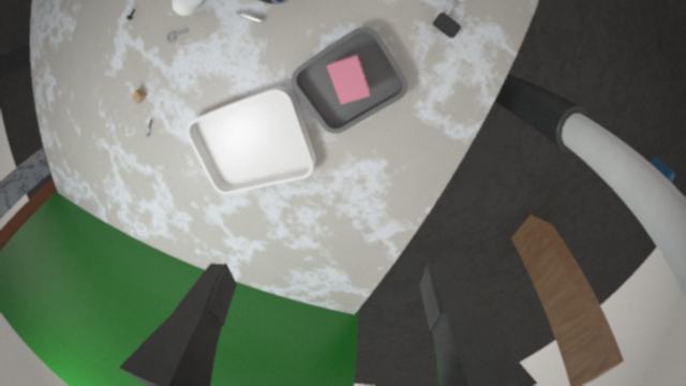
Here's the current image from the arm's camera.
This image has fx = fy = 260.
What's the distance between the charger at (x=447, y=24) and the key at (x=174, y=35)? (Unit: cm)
about 40.9 cm
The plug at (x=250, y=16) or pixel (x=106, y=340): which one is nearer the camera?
the plug at (x=250, y=16)
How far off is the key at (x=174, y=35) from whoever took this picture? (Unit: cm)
about 29.9 cm
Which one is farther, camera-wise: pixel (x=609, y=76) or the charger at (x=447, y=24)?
pixel (x=609, y=76)
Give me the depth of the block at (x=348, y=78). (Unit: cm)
about 29.9 cm
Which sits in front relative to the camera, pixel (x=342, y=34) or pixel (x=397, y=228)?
pixel (x=342, y=34)
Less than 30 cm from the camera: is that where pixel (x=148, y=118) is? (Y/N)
N
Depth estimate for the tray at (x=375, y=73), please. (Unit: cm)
about 33.0 cm
